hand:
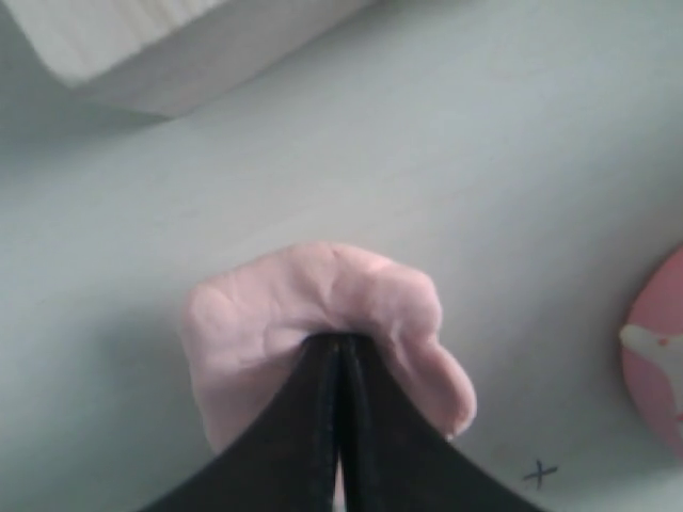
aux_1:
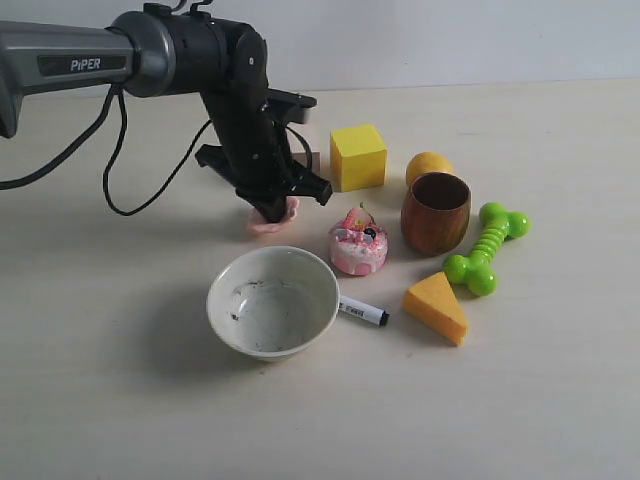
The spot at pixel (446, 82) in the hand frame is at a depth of 13.2 cm.
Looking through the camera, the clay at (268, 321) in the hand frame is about 11.1 cm away.
